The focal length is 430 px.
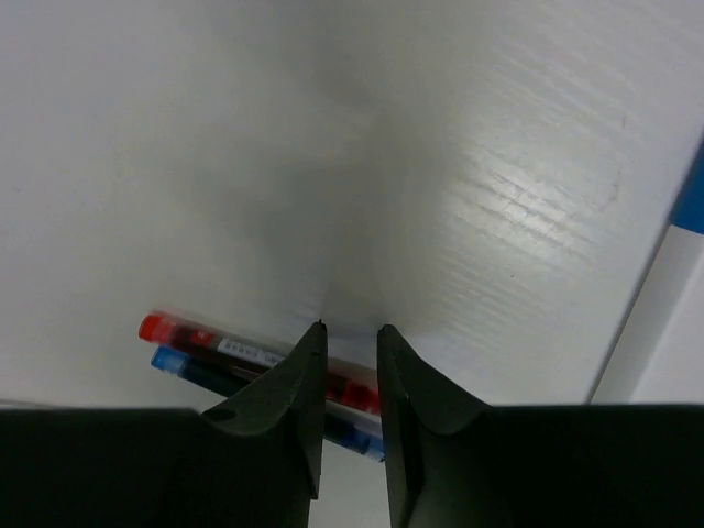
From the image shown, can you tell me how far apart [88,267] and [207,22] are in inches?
3.66

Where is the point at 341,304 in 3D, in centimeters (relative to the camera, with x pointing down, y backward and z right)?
(1.2, -14.9, -0.6)

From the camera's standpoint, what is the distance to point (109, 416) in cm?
3.4

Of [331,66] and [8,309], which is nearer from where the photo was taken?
[331,66]

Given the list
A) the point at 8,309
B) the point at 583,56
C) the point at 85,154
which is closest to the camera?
the point at 583,56

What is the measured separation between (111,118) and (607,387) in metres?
0.187

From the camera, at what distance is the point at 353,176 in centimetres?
13.4

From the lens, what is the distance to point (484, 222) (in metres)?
0.135

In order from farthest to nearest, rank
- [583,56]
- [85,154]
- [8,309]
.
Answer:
[8,309] > [85,154] > [583,56]

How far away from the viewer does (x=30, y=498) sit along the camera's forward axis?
0.030 meters

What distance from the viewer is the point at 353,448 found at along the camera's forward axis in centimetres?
16.1

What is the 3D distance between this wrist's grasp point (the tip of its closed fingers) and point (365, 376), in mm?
21

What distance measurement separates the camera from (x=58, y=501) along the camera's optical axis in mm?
30

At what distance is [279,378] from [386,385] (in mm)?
41

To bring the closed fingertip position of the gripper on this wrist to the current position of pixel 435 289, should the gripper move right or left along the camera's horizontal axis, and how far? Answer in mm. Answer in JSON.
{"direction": "right", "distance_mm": 28}

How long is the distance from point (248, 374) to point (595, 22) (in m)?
0.152

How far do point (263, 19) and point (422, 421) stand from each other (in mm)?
114

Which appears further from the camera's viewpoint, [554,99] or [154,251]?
[154,251]

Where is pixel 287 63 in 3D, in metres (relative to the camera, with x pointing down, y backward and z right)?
(-0.059, -0.124, -0.021)

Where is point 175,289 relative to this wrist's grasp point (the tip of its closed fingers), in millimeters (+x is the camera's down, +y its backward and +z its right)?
(-14, -4, -63)

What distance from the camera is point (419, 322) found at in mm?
149

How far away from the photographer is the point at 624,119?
122mm

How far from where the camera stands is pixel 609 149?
0.125m

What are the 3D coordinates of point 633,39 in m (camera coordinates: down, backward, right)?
(-0.062, -0.115, 0.073)

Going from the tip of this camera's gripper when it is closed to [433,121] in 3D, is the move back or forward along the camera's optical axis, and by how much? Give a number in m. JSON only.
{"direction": "back", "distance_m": 0.023}

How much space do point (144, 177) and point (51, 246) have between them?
0.046 m

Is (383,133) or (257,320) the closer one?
(383,133)
